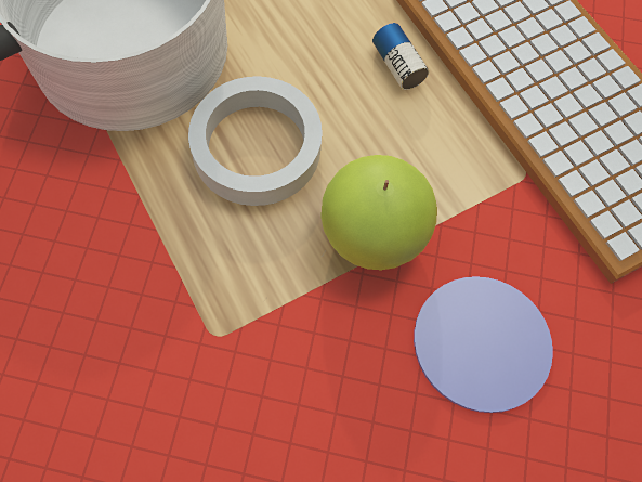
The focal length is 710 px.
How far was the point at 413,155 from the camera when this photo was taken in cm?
56.5

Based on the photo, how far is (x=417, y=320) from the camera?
1.676ft

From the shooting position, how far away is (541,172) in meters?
0.548

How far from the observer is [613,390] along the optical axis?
1.649 feet

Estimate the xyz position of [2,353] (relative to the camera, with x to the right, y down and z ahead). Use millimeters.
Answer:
(-223, 79, 492)

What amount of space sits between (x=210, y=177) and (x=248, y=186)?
2.9 centimetres

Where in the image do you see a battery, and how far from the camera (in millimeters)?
(401, 56), 571 millimeters

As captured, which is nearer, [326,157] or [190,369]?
[190,369]

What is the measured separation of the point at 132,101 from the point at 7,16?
0.373 ft

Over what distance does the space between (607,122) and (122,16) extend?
408 mm

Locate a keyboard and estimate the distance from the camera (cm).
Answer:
[566,104], 56.9 cm

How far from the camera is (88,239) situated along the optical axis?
20.74 inches

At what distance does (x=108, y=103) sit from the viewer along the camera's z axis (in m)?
0.524

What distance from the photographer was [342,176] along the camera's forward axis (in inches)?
19.10

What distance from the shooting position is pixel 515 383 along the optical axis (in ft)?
1.630

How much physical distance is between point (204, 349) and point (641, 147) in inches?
14.23

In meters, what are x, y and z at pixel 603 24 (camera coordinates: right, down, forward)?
(0.243, -0.187, 0.622)
